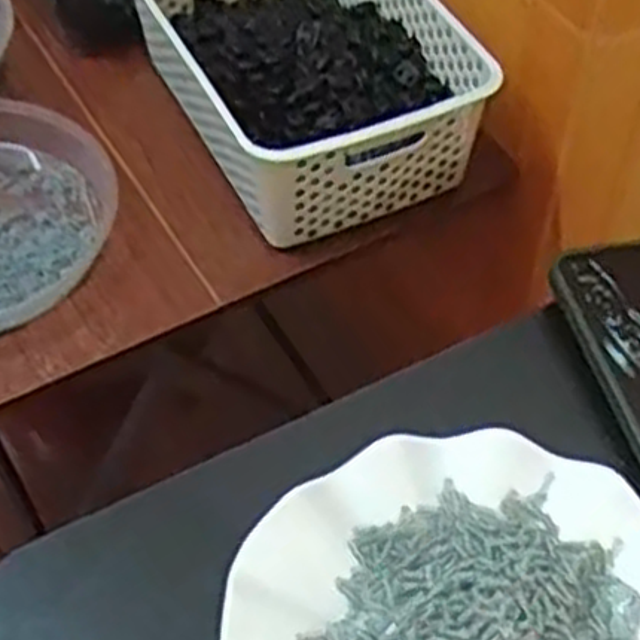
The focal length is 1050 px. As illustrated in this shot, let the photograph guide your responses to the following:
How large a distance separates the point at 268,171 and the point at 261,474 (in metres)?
0.355

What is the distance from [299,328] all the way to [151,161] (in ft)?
0.680

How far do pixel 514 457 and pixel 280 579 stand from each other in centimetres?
11.1

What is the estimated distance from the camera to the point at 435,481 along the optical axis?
0.433m

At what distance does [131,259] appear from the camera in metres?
0.807

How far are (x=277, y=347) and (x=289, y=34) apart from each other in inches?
11.16

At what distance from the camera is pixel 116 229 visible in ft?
2.665

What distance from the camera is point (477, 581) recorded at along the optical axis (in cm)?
40.3

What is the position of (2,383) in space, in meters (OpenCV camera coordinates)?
(-0.222, 0.045, 0.751)

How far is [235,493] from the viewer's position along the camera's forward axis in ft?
1.454

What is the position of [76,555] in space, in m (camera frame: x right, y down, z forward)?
(-0.097, 0.095, 0.426)

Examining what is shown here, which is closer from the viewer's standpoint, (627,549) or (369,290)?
(627,549)

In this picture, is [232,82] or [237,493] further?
[232,82]

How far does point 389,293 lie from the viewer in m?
0.954

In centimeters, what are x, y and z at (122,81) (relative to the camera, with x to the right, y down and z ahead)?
(-17.5, -21.3, 95.8)

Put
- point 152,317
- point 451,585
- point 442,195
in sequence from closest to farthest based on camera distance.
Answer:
point 451,585 < point 152,317 < point 442,195

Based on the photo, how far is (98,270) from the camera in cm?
81.2

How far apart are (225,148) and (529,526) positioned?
1.612 feet

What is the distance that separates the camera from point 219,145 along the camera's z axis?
854 millimetres

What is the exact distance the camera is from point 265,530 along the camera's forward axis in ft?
1.355

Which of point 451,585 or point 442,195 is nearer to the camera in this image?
point 451,585

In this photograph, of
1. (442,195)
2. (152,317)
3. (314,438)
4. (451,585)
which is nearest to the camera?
(451,585)

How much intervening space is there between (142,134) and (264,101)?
0.105 meters
